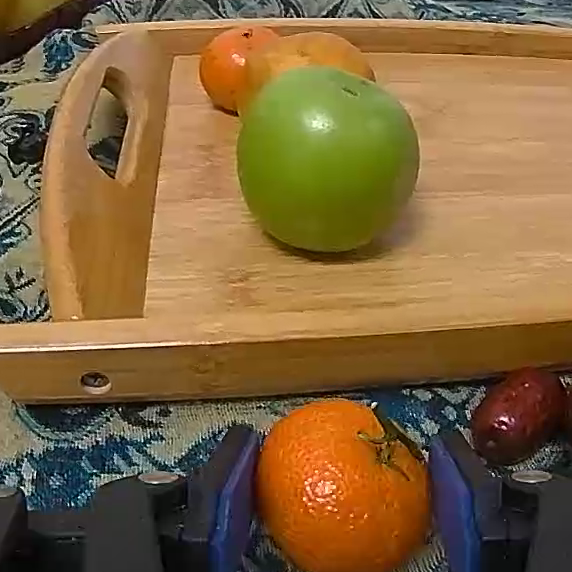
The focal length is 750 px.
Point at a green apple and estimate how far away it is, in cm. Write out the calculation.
Position in the image: (327, 149)
Edges: (237, 143), (416, 177)
Apparent size = sqrt((416 - 237)^2 + (177 - 143)^2) = 182 px
True size ≈ 5.8 cm
Depth = focal length * true size / apparent size = 750 * 5.8 / 182 = 23.9 cm
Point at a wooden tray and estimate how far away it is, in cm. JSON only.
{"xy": [565, 213], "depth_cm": 28.8}
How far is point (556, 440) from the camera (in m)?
0.20
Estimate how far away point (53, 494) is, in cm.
18.0
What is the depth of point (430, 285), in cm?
24.6
